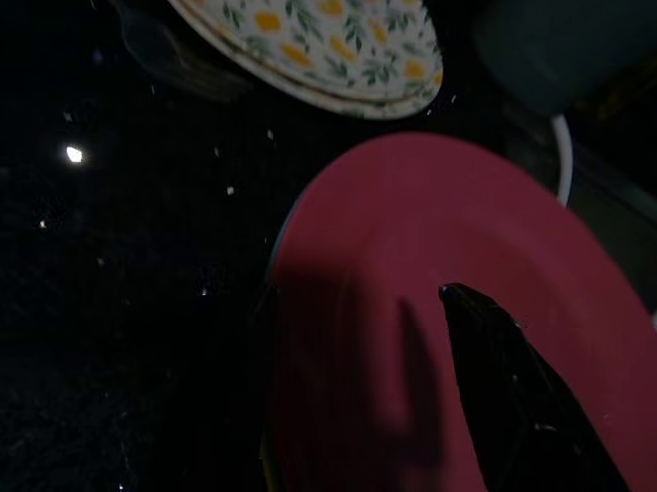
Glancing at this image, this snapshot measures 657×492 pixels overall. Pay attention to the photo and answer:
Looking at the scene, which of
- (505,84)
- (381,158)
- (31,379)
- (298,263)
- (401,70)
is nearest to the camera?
(31,379)

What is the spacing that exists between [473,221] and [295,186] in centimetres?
8.9

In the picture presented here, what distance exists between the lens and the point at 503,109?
0.333 metres

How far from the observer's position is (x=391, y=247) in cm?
16.7

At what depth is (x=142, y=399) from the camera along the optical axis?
11.9 cm

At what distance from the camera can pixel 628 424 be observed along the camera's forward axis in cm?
19.9

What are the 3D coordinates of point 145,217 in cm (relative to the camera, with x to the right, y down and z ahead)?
(-6.5, -0.9, 14.3)

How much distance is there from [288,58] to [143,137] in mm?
86

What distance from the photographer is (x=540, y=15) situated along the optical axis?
0.990ft

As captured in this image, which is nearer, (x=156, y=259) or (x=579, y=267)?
(x=156, y=259)

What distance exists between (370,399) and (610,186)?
0.397m

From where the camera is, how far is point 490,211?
0.692 ft

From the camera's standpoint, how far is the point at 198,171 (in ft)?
0.530

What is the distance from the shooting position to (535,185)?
221 millimetres

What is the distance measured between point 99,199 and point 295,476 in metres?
0.105

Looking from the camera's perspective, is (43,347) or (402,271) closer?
(43,347)

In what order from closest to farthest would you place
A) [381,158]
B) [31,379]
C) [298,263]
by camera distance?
[31,379], [298,263], [381,158]

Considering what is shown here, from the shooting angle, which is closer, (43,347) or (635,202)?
(43,347)

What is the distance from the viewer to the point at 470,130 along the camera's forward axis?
0.286 meters

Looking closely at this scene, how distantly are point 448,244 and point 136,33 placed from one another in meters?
0.163

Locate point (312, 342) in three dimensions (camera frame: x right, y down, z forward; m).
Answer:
(-0.007, 0.032, 0.133)

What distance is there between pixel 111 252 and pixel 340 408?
3.42 inches

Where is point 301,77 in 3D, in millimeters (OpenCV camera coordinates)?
(-16, -80, 200)
